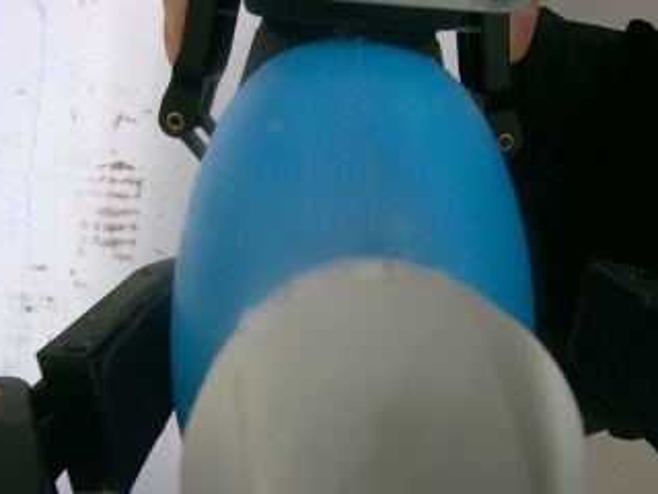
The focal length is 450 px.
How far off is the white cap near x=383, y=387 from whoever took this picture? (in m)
Approx. 0.056 meters
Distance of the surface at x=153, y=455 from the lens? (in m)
Approx. 0.347 meters
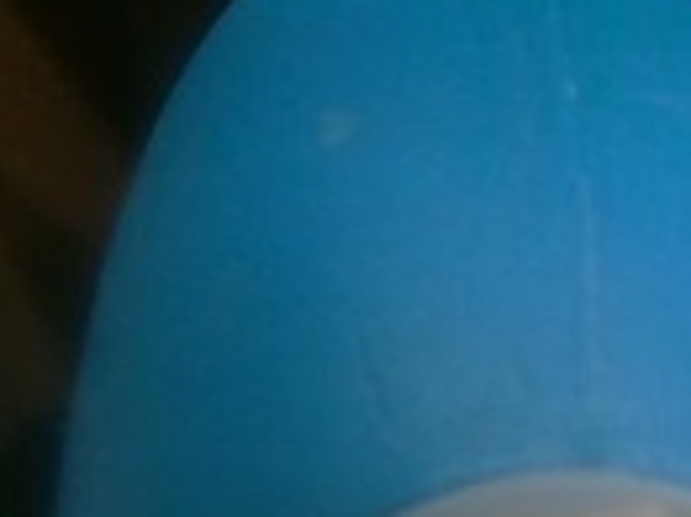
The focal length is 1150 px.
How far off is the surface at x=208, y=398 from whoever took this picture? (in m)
Approx. 0.079 meters
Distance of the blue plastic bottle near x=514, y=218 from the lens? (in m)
Approx. 0.079 meters
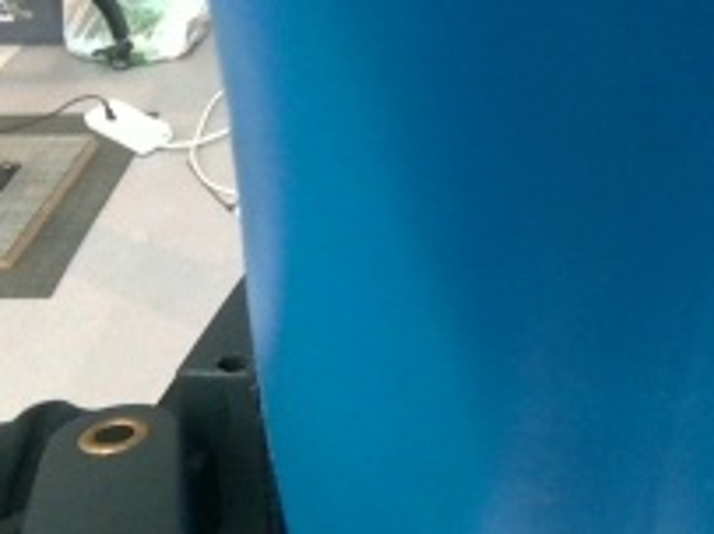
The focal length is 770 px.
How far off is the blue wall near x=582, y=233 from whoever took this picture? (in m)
Approx. 0.041 meters
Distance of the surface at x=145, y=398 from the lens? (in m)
Approx. 1.282 meters
